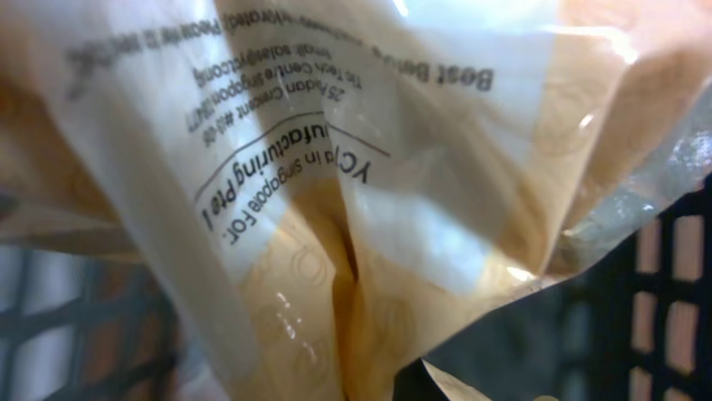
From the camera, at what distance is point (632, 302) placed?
21.4 cm
